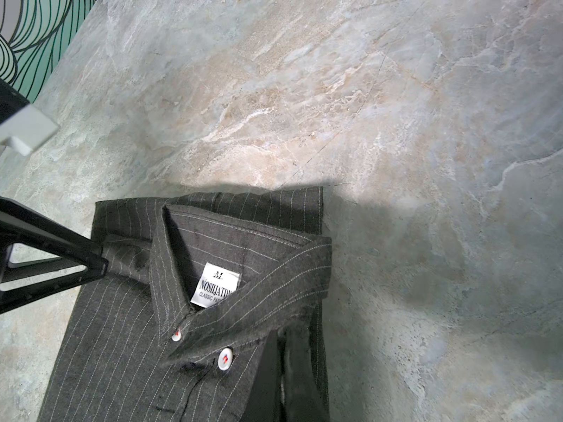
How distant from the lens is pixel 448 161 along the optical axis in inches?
7.32

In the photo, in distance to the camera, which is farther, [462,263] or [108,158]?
[108,158]

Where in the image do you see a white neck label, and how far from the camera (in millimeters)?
[215,288], 197 millimeters

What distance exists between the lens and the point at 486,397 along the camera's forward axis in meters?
0.143

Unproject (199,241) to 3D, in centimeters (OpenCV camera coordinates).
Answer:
(-7.2, 2.5, 20.9)

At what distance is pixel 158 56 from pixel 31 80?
36.9 centimetres

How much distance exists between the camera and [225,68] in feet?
1.002

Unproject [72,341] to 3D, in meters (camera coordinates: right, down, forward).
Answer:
(-0.196, 0.115, 0.223)

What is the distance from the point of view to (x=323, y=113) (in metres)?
0.236

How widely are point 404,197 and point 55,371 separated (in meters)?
0.340

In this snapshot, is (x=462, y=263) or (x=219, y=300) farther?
(x=219, y=300)

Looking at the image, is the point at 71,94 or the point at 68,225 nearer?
the point at 68,225

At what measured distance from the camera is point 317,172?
22.0 centimetres

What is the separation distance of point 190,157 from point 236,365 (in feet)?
0.692

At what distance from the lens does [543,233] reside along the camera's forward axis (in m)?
0.155

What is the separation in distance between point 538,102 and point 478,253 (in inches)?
4.71

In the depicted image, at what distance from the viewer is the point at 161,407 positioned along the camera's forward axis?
18.1 cm

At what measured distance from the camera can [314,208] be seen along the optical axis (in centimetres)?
20.8
